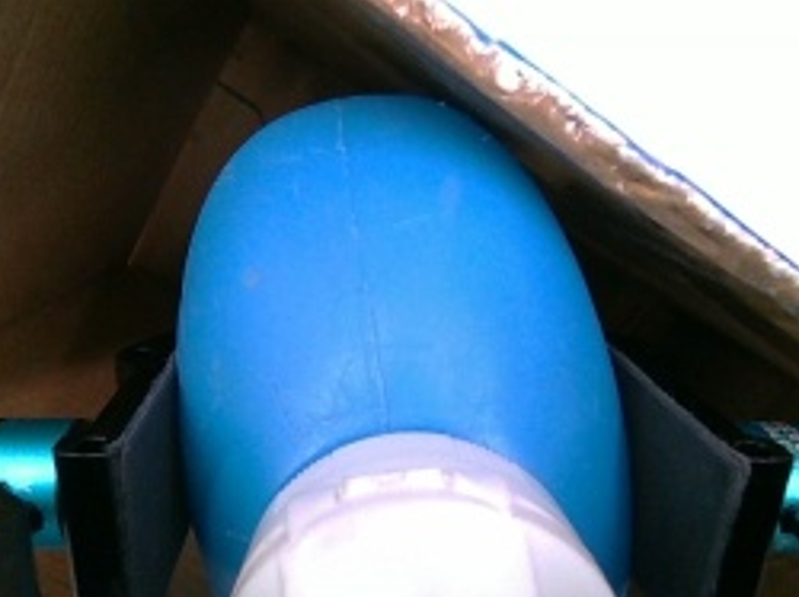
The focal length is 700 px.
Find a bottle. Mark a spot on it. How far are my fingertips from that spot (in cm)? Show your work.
Where the fingertips would meet: pixel (388, 413), depth ~ 11.4 cm
Bottle: pixel (401, 407), depth ~ 7.8 cm
Forward = object depth - fingertip depth = 7.8 - 11.4 = -3.6 cm
Right of the fingertips ~ -0.2 cm
Down from the fingertips ~ -0.3 cm
Distance = sqrt(forward**2 + right**2 + down**2) = sqrt((-3.6)**2 + (-0.2)**2 + (-0.3)**2) = 3.6 cm
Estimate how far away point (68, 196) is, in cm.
15.8
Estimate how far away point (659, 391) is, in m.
0.088
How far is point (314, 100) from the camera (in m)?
0.220
